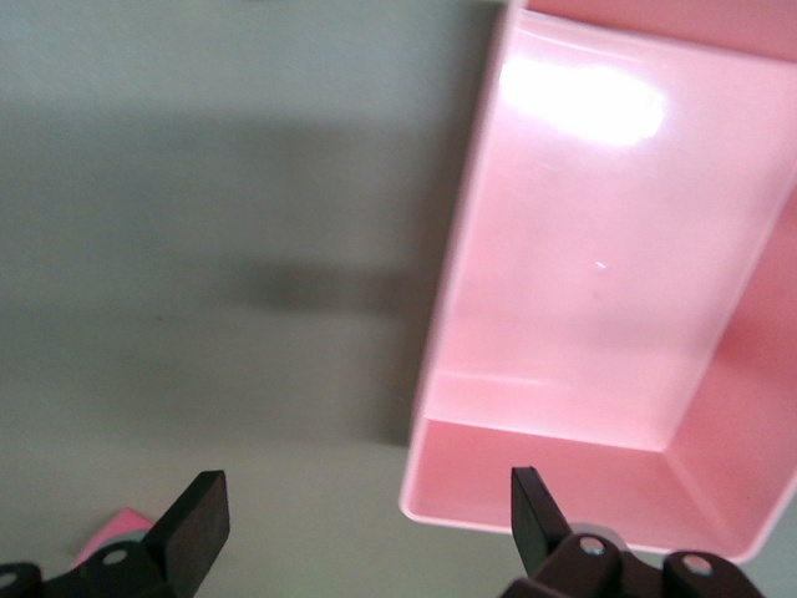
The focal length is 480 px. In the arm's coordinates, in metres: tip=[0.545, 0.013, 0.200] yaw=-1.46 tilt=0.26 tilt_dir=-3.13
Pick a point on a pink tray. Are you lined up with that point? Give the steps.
Pink tray: at (613, 348)
Going straight down, the gripper lands at: (390, 281)
Gap right in the picture ≈ 0.170 m
Gap up in the picture ≈ -0.055 m
Picture right, in the arm's axes = (cos(yaw), sin(yaw)) = (cos(-1.46), sin(-1.46)) = (0.111, -0.994)
Picture up, in the arm's axes = (-sin(yaw), cos(yaw)) = (0.994, 0.111)
Move = gap right × picture right + gap up × picture up = 0.170 × (0.111, -0.994) + (-0.055) × (0.994, 0.111) = (-0.036, -0.175) m
Goal = tip + move = (0.545, 0.013) + (-0.036, -0.175) = (0.509, -0.162) m
Length of the move = √((-0.036)² + (-0.175)²) = 0.179 m
Lined up (within 0.02 m)? 0.179 ≥ 0.02, so no
